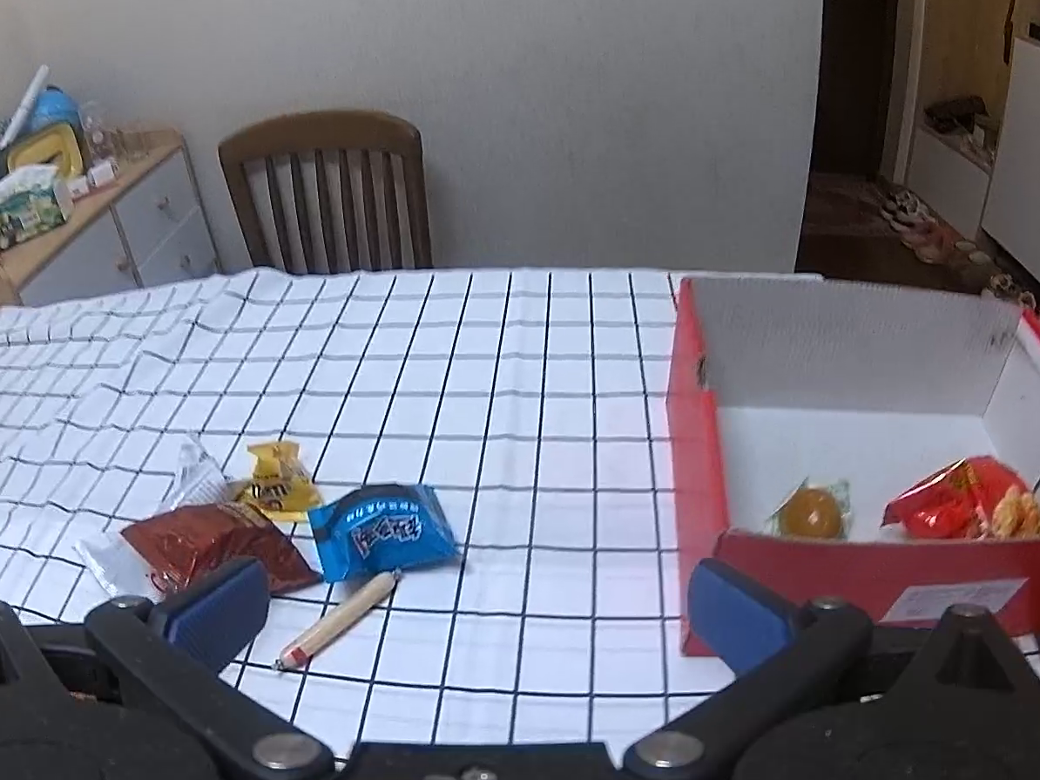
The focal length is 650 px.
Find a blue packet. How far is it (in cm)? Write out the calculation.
Pixel: (381, 528)
Edges: (315, 542), (445, 515)
Size in the image = √((445 - 315)² + (542 - 515)²) = 133 px
True size ≈ 7.7 cm
Distance from the camera = focal length × true size / size in the image = 650 × 7.7 / 133 = 37.6 cm
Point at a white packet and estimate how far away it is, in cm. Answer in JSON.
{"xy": [110, 556], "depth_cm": 35.2}
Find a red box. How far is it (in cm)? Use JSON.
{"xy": [797, 379], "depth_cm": 42.1}
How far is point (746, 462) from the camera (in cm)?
40.5
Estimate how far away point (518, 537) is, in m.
0.38
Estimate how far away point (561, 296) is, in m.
0.58
